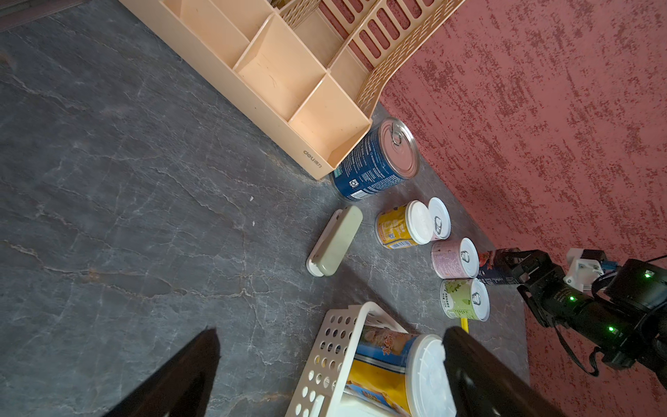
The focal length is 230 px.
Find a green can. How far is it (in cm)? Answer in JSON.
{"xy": [464, 296], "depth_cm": 45.1}
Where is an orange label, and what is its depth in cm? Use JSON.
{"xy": [394, 236], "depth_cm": 38.8}
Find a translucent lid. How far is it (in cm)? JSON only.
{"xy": [427, 383], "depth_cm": 19.0}
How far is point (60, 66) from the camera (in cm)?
21.1
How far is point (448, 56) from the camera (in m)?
0.449
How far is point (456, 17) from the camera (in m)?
0.405
